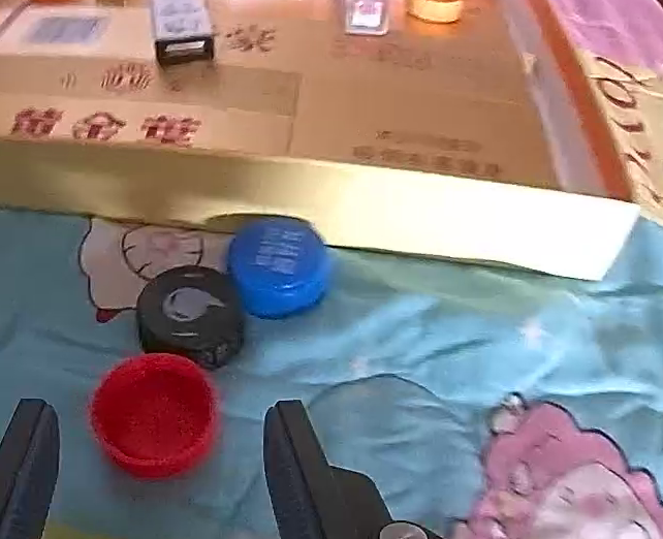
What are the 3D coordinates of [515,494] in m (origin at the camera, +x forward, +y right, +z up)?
(0.151, 0.049, -0.056)

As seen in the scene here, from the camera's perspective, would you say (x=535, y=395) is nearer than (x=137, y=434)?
No

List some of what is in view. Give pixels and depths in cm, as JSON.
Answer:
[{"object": "red cap", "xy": [155, 415], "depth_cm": 14.9}]

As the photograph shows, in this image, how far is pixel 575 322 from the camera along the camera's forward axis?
0.186m

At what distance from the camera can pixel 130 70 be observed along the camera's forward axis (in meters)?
0.247

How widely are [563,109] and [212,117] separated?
0.463 ft

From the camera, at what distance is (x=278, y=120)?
0.235m

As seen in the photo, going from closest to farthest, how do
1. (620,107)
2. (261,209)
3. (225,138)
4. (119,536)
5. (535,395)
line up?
1. (119,536)
2. (535,395)
3. (261,209)
4. (225,138)
5. (620,107)

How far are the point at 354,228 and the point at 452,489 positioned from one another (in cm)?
8.2

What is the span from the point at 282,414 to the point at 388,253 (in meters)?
0.096

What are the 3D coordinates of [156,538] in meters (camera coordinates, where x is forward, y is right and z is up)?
(0.134, -0.037, -0.062)

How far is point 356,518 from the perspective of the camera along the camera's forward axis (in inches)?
3.41

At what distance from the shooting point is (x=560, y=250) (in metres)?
0.191

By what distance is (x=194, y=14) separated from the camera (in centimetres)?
25.6

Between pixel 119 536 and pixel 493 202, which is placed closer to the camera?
pixel 119 536

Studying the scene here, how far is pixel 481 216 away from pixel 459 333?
34 millimetres

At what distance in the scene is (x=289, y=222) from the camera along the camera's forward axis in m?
0.186

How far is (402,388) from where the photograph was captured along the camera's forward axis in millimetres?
167
